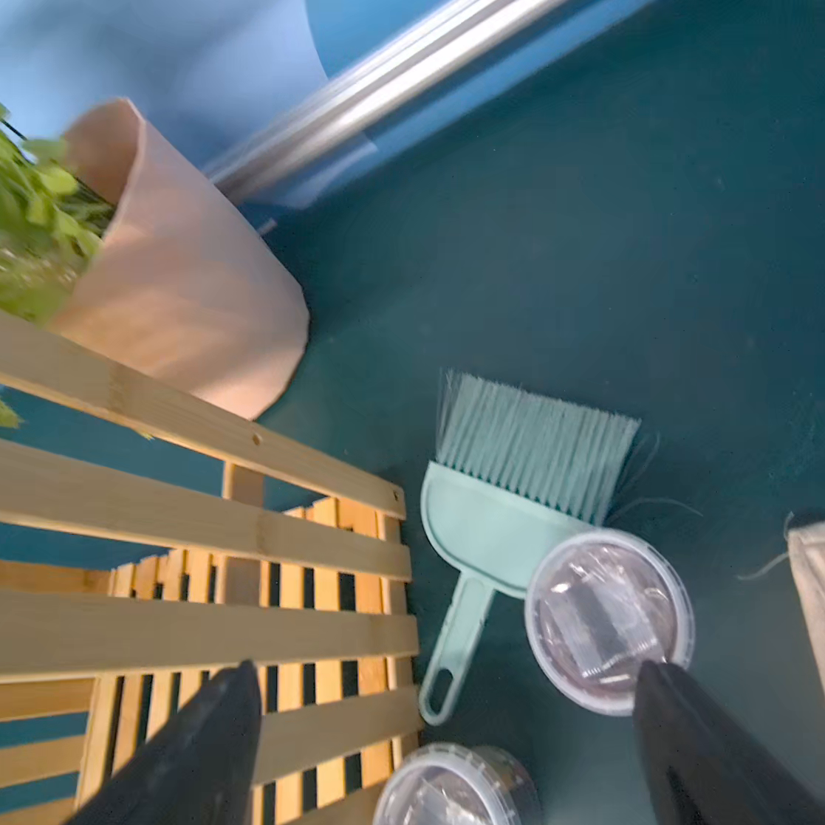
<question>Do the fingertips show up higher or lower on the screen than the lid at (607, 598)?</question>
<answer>Lower.</answer>
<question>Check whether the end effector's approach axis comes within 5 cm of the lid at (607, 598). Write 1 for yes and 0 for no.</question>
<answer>0</answer>
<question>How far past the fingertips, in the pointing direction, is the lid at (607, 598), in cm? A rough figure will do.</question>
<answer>Approx. 10 cm.</answer>
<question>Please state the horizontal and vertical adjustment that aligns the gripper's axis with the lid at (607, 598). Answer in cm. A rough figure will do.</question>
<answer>7 cm right, then 8 cm down.</answer>
